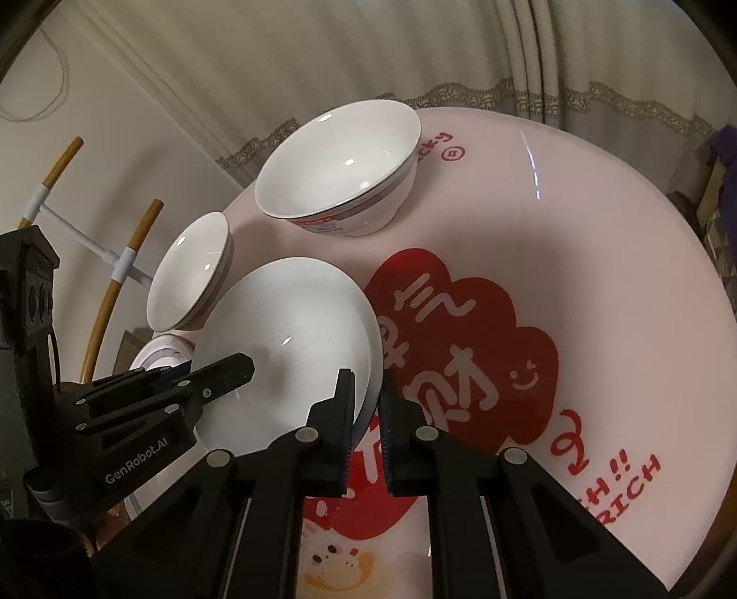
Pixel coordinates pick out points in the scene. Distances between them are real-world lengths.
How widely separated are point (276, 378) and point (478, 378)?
11.5cm

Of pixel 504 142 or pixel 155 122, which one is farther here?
pixel 155 122

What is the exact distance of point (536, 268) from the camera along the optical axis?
0.517 ft

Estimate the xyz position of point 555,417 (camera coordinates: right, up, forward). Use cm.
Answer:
(9.9, -6.1, 11.9)

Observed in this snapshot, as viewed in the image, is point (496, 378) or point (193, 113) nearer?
point (496, 378)

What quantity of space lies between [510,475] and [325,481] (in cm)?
4.6

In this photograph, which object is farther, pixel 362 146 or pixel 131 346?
pixel 131 346

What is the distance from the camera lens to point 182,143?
1.110 meters

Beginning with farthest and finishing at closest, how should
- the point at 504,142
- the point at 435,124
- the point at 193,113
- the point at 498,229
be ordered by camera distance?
1. the point at 193,113
2. the point at 435,124
3. the point at 504,142
4. the point at 498,229

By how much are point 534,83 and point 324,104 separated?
693mm

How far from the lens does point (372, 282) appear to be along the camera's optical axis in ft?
0.658

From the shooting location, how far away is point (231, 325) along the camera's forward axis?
15.7 centimetres

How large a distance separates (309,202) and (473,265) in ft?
0.442

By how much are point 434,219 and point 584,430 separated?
171 millimetres

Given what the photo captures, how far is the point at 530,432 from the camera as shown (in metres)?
0.122

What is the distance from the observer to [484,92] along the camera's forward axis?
648 millimetres

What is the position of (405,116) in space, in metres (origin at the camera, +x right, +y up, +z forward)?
(0.026, 0.125, 0.168)

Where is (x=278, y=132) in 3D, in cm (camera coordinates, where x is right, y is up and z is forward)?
(-36.4, 68.6, 100.6)

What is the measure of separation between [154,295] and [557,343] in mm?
321

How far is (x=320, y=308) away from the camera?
149 millimetres

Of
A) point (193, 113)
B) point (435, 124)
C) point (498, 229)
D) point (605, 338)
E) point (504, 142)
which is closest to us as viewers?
point (605, 338)

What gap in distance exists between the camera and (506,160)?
0.661ft

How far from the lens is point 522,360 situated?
140 millimetres
